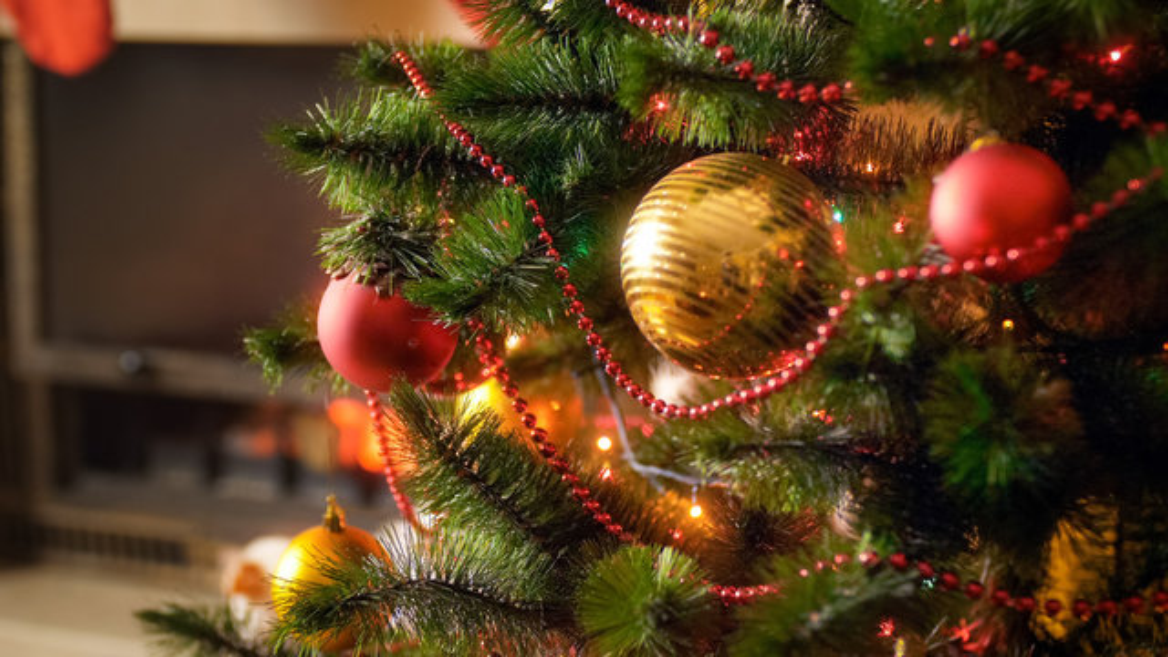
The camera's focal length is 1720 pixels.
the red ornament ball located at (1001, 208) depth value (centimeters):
70.8
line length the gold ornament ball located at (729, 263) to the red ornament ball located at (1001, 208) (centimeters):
12.1
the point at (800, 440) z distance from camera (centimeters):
77.2
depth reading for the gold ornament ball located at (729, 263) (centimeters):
76.0
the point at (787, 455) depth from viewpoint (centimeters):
76.7
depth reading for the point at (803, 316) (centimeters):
76.9
